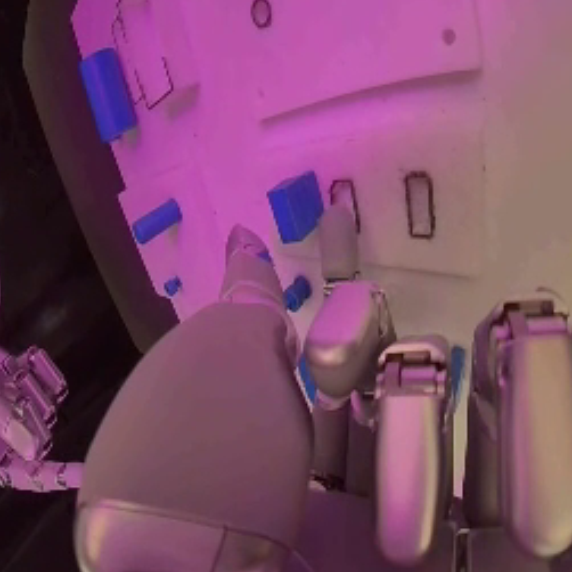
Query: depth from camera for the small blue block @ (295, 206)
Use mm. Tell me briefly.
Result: The depth of the small blue block @ (295, 206) is 134 mm.
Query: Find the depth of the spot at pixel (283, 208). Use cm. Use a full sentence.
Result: The estimated depth of the spot at pixel (283, 208) from the camera is 13.2 cm.
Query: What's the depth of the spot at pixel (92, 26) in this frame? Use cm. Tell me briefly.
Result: The spot at pixel (92, 26) sits 21.9 cm from the camera.
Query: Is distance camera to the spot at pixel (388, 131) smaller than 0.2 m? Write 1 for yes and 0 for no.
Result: 1
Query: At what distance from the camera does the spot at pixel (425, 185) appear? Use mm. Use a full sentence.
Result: Along the camera's viewing axis, the spot at pixel (425, 185) is 115 mm out.
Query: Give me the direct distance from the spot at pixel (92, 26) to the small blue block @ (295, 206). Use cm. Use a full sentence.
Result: The 3D distance between the spot at pixel (92, 26) and the small blue block @ (295, 206) comes to 26.2 cm.
